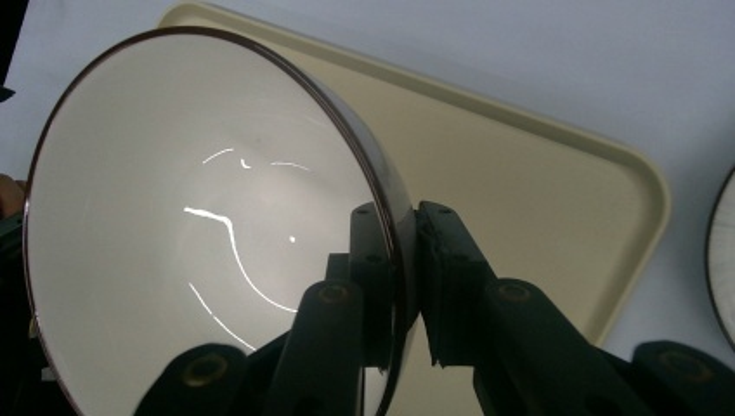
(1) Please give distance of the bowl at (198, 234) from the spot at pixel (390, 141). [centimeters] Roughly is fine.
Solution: About 15 cm, straight-line.
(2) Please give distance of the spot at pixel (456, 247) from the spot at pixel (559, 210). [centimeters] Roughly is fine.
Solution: About 17 cm, straight-line.
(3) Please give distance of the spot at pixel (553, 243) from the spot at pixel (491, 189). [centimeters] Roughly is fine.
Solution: About 5 cm, straight-line.
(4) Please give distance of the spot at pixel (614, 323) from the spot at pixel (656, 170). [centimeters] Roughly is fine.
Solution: About 9 cm, straight-line.
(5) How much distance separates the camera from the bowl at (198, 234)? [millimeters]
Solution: 138 mm, roughly.
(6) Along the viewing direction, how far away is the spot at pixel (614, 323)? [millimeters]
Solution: About 211 mm from the camera.
